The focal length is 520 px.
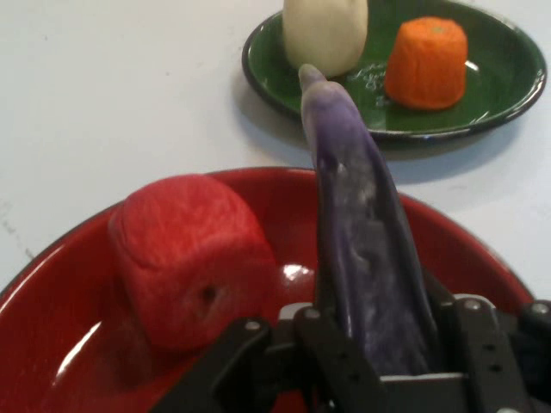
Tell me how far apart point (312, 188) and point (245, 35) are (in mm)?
256

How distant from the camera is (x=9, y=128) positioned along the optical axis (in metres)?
0.385

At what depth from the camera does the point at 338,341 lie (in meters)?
0.120

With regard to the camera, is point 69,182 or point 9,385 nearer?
point 9,385

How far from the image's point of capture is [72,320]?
24.9 cm

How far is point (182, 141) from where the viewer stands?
371 millimetres

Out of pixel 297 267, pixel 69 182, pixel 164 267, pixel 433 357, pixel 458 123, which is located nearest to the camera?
pixel 433 357

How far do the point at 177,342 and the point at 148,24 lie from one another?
1.226ft

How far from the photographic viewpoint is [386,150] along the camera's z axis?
0.353 meters

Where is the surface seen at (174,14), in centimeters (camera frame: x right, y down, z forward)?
(-10.2, -19.3, 52.6)

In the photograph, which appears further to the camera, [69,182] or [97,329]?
[69,182]

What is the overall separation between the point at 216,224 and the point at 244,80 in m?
0.237

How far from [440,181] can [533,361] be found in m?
0.207

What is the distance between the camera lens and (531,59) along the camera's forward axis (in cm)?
38.4

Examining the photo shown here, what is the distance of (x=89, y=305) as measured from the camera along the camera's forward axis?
0.839 ft

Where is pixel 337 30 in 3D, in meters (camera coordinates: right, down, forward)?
(0.045, -0.129, 0.385)

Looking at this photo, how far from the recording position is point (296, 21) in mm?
385

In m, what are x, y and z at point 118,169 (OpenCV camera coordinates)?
(-0.105, -0.024, 0.348)

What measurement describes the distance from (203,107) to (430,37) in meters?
0.173

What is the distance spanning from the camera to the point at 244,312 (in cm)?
24.4

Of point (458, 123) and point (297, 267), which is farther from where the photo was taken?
point (458, 123)

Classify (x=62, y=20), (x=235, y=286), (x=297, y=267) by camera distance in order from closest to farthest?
(x=235, y=286)
(x=297, y=267)
(x=62, y=20)

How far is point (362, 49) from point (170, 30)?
0.195 metres
